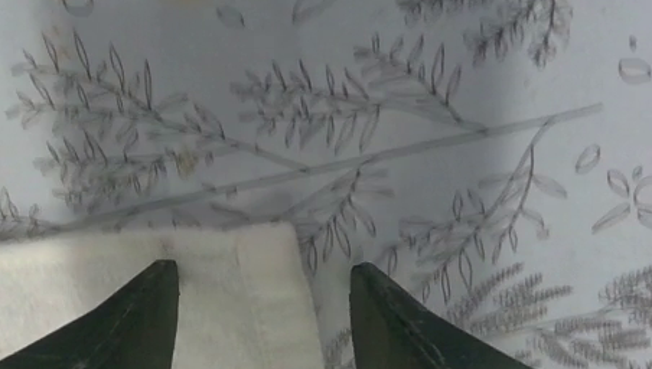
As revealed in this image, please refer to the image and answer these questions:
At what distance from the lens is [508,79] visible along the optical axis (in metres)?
0.139

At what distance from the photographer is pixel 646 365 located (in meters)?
0.165

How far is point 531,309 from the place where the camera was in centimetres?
15.8

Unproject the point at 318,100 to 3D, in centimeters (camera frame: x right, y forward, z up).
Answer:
(-0.2, 13.9, 1.9)

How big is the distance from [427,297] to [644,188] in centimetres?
5.5

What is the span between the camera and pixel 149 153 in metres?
0.142

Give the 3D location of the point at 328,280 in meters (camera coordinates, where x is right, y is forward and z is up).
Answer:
(0.000, 0.155, -0.024)

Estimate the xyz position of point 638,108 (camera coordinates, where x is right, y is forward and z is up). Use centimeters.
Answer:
(6.7, 14.2, 1.6)

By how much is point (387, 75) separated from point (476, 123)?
23mm

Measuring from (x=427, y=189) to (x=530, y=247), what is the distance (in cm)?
2.9

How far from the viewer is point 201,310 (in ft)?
0.509

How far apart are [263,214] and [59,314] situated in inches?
2.37

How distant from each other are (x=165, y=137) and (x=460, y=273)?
0.078 metres

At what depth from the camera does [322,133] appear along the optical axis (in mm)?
142

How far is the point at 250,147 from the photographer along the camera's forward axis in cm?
14.2

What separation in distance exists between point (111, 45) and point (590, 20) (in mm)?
101

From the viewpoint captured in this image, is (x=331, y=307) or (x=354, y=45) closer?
(x=354, y=45)

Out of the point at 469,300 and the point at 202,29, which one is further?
the point at 469,300

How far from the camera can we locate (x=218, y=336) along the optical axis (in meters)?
0.157

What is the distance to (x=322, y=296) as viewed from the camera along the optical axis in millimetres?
157
